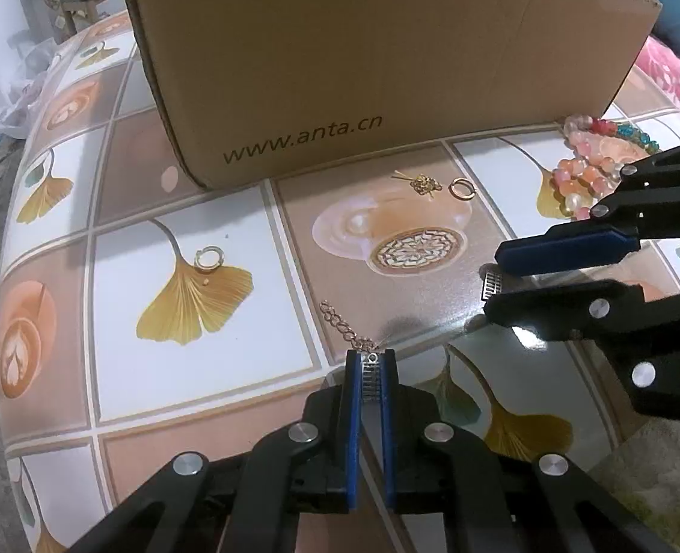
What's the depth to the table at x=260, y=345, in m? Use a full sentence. The table at x=260, y=345 has a depth from the camera of 0.134 m.
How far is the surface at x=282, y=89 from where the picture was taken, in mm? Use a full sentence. Looking through the camera, the surface at x=282, y=89 is about 131 mm away.
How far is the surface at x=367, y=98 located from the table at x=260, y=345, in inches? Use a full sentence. The segment joining the surface at x=367, y=98 and the table at x=260, y=345 has a length of 4.4 in.
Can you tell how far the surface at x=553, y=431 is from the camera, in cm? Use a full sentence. The surface at x=553, y=431 lies at roughly 11.5 cm from the camera.
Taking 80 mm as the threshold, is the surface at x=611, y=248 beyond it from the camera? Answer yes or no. Yes.
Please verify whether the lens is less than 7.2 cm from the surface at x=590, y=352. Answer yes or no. No.
